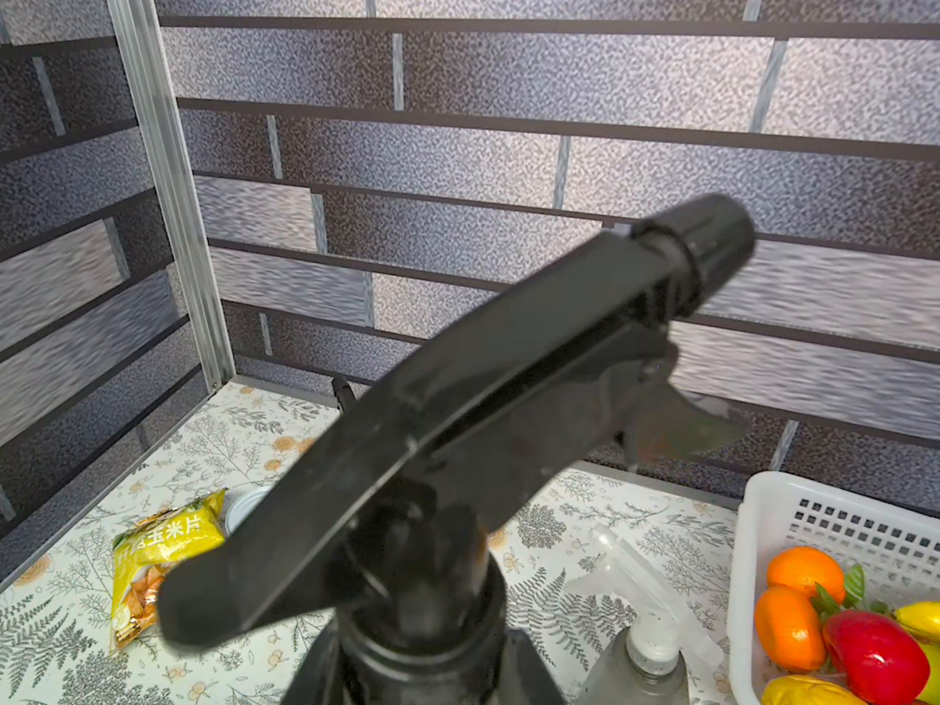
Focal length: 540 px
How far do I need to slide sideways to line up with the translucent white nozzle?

right 153 mm

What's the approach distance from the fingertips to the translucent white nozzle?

165 mm

